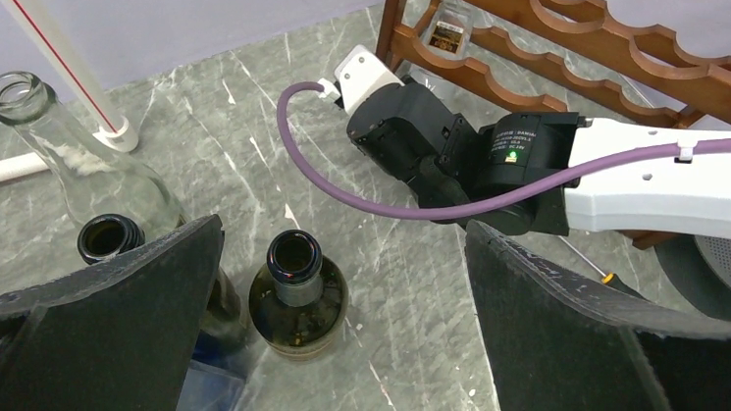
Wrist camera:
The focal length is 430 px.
Input: Does the rack at (703, 81) lie closer to the camera than the dark bottle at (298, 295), or farther from it? Return JSON.
Output: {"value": "farther"}
Input: To get to the dark bottle, must the rack at (703, 81) move right or left in the picture? Return JSON.
Output: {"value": "left"}
Input: To reach the dark bottle, which vertical direction in the picture must the rack at (703, 81) travel? Return JSON.
Output: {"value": "down"}
